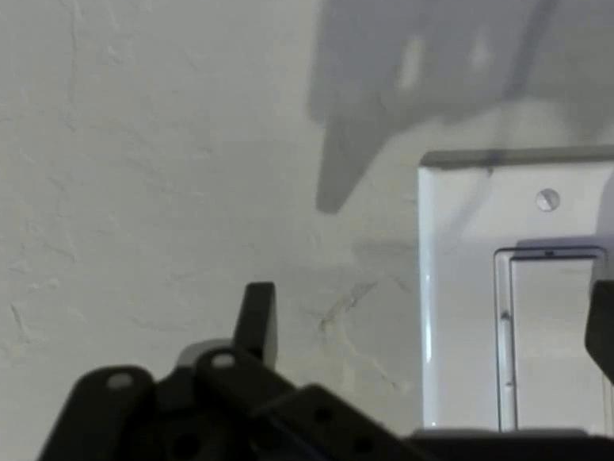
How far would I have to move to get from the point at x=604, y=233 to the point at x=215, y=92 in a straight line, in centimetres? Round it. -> approx 14cm
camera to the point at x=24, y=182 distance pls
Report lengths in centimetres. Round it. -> Around 22cm.
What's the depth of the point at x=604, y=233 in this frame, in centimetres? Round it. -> Estimated at 17cm.
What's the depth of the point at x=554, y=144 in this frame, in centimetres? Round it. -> Around 18cm.
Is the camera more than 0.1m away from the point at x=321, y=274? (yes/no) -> yes
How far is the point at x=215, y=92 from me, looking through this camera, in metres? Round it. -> Estimated at 0.21m.
